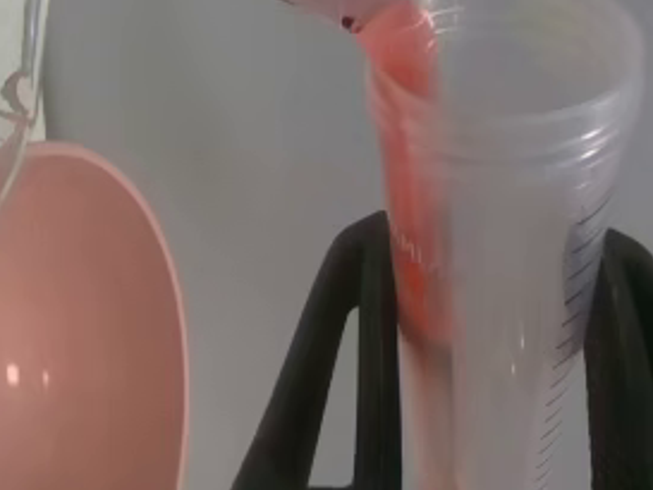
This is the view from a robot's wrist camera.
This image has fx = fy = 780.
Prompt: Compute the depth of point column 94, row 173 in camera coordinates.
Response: 210 millimeters

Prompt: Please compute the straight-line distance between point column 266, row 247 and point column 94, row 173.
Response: 106 millimeters

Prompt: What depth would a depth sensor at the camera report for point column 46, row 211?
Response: 219 millimeters

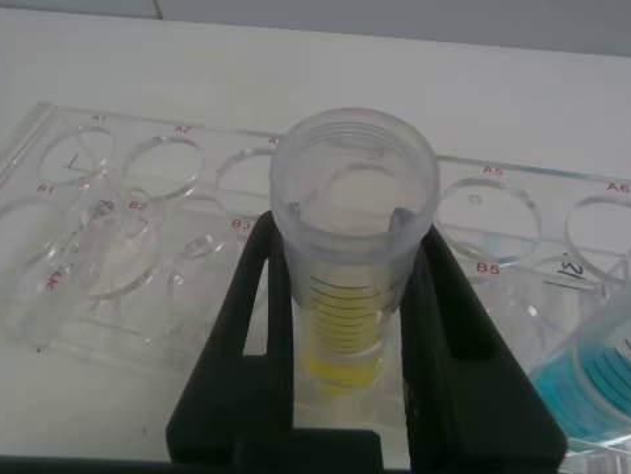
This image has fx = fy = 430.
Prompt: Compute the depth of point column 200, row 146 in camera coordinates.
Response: 251 millimeters

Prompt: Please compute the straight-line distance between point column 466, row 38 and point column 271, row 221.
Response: 240 millimeters

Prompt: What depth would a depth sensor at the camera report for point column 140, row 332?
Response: 189 millimeters

